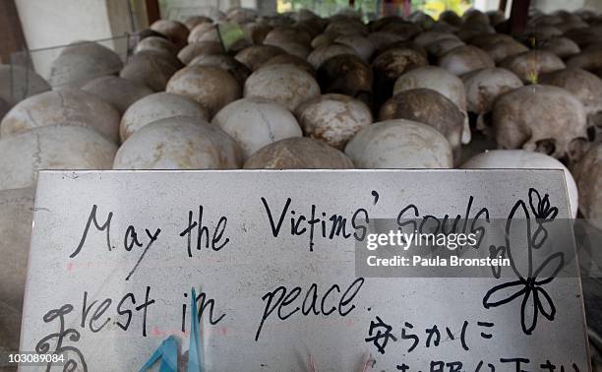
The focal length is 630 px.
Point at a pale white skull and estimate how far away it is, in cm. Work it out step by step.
Pixel: (524, 164)
Endpoints: (471, 157), (575, 184)
Size in pixels = sqrt((575 - 471)^2 + (184 - 157)^2) = 107 px
Physical size ≈ 13.8 cm
Distance from the camera = focal length * physical size / size in pixels = 630 * 13.8 / 107 = 81.3 cm
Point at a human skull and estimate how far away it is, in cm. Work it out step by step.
Pixel: (178, 147)
Endpoints: (119, 148), (237, 146)
Size in pixels = sqrt((237 - 119)^2 + (148 - 146)^2) = 118 px
Physical size ≈ 14.1 cm
Distance from the camera = focal length * physical size / size in pixels = 630 * 14.1 / 118 = 75.3 cm
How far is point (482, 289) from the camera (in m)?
0.46
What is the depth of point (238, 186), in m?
0.47
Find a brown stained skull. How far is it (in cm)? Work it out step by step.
Pixel: (298, 155)
Endpoints: (249, 157), (350, 159)
Size in pixels = sqrt((350 - 249)^2 + (159 - 157)^2) = 101 px
Physical size ≈ 11.7 cm
Distance from the camera = focal length * physical size / size in pixels = 630 * 11.7 / 101 = 73.0 cm
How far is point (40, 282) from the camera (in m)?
0.46
